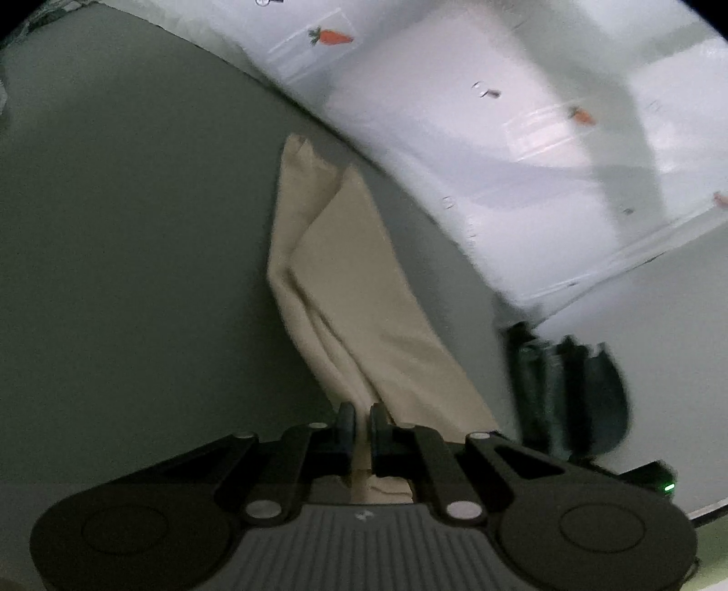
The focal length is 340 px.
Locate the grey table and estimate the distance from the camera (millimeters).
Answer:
[127,254], 224 millimeters

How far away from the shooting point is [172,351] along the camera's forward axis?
228 mm

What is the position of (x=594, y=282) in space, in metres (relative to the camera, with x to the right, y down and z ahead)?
(0.683, -0.141, 0.818)

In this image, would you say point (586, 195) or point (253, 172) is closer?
point (253, 172)

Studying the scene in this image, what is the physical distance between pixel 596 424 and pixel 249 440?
2.271ft

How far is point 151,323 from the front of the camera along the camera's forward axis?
0.222 m

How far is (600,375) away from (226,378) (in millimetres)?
713

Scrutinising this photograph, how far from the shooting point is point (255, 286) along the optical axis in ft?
1.012

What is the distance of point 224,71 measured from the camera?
411 millimetres

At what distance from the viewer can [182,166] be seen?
0.961 feet

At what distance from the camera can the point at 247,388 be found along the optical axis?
26.3 centimetres

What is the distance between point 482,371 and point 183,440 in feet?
1.718

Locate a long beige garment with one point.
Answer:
(350, 291)

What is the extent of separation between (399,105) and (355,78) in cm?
9.5

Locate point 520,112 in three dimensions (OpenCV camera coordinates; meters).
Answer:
(0.300, -0.410, 0.489)

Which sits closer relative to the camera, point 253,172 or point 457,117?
point 253,172

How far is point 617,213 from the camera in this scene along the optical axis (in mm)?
628

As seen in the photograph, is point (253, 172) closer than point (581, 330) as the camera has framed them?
Yes

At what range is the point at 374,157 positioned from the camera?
618 millimetres
